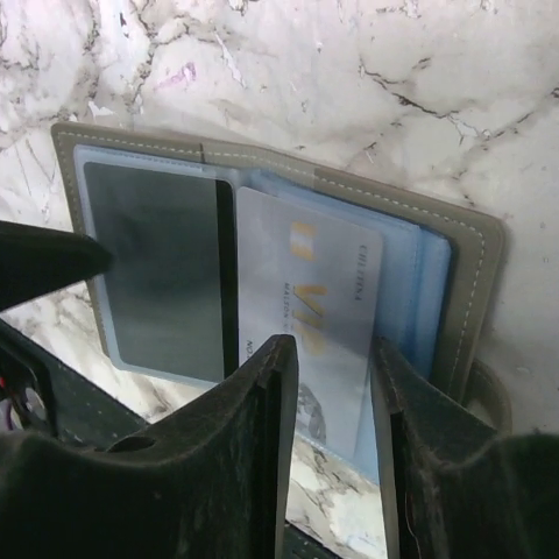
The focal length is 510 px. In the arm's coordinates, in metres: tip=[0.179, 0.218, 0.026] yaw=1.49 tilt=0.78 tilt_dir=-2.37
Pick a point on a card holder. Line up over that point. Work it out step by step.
Card holder: pixel (473, 232)
Where the gripper would land: (349, 336)
Error right in the image: about 0.035 m
Error up in the image: about 0.038 m
Image right, in the arm's axes = (cos(yaw), sin(yaw)) = (cos(1.49), sin(1.49)) = (0.081, 0.997)
Image up, in the arm's axes = (-sin(yaw), cos(yaw)) = (-0.997, 0.081)
Move = error right * image right + error up * image up = 0.035 * (0.081, 0.997) + 0.038 * (-0.997, 0.081) = (-0.035, 0.038) m
New position = tip + move = (0.179, 0.218) + (-0.035, 0.038) = (0.144, 0.256) m
Distance to move = sqrt((-0.035)^2 + 0.038^2) = 0.052 m
Already lined up (within 0.02 m)? 0.052 >= 0.02, so no
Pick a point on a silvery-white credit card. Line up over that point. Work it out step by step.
Silvery-white credit card: pixel (309, 255)
Where the gripper would land: (349, 336)
Error right in the image: about -0.014 m
Error up in the image: about 0.024 m
Image right, in the arm's axes = (cos(yaw), sin(yaw)) = (cos(1.49), sin(1.49)) = (0.081, 0.997)
Image up, in the arm's axes = (-sin(yaw), cos(yaw)) = (-0.997, 0.081)
Move = error right * image right + error up * image up = -0.014 * (0.081, 0.997) + 0.024 * (-0.997, 0.081) = (-0.025, -0.012) m
New position = tip + move = (0.179, 0.218) + (-0.025, -0.012) = (0.154, 0.206) m
Distance to move = sqrt((-0.025)^2 + (-0.012)^2) = 0.028 m
Already lined up (within 0.02 m)? 0.028 >= 0.02, so no
